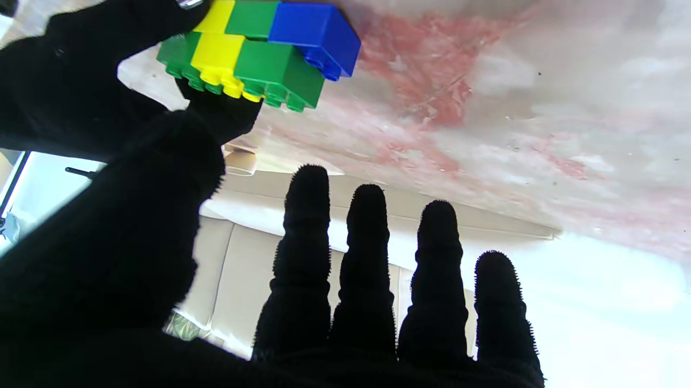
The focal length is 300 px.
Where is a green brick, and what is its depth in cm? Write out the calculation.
Location: (274, 71)
Edge pixels: (237, 62), (322, 87)
Apparent size = sqrt((322 - 237)^2 + (87 - 62)^2) = 89 px
Physical size: about 4.2 cm
Distance = focal length * physical size / apparent size = 300 * 4.2 / 89 = 14.2 cm
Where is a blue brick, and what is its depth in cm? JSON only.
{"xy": [310, 27], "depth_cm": 12.9}
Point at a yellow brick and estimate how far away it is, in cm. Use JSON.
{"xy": [214, 60], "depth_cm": 14.8}
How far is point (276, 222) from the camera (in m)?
0.584
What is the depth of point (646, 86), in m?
0.119
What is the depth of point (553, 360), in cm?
38.7
